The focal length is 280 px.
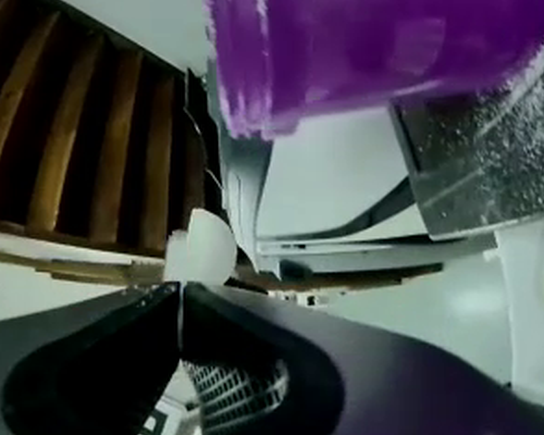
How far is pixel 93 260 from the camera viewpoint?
131.6cm

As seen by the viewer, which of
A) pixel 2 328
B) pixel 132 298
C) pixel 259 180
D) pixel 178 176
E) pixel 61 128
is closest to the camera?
pixel 2 328

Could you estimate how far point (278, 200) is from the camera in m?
0.52

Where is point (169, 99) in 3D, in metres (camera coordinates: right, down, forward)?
(-0.617, -0.729, 1.535)

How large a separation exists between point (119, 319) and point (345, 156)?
438 mm

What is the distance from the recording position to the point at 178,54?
1.49 m

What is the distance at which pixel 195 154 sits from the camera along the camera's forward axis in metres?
1.69

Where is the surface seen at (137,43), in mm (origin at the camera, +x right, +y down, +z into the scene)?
(-765, -1034, 1313)

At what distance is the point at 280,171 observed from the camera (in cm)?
47.3

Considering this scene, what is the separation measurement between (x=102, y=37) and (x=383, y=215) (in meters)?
1.60

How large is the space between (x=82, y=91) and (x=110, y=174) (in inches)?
17.42

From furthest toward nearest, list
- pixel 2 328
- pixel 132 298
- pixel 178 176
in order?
pixel 178 176 > pixel 132 298 > pixel 2 328

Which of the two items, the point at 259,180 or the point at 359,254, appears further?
the point at 359,254

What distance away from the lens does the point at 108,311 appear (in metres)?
0.08

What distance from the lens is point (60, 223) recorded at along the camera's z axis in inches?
35.39

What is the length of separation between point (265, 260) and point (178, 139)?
116.9cm

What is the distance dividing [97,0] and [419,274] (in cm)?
233.9

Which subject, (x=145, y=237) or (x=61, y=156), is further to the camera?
(x=145, y=237)

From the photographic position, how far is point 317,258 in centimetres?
75.6

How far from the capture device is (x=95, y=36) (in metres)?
1.12

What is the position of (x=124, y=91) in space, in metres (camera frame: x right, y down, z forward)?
(-0.791, -0.682, 1.274)

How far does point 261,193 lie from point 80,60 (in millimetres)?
1349

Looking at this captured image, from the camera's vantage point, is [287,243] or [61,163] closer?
[287,243]
